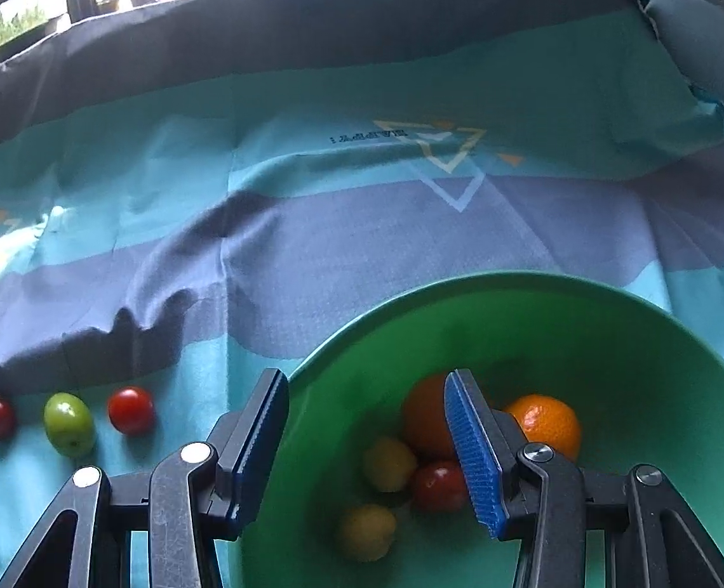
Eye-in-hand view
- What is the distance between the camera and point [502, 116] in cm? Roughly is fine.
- 44 cm
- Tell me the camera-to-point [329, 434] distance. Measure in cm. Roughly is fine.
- 15 cm
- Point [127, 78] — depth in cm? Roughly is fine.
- 38 cm
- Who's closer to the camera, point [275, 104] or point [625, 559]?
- point [625, 559]
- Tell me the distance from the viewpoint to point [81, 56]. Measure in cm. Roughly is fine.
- 35 cm
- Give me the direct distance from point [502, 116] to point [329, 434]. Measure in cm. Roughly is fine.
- 45 cm
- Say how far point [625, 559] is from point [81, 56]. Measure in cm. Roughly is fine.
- 65 cm
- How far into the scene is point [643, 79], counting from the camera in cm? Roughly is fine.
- 37 cm
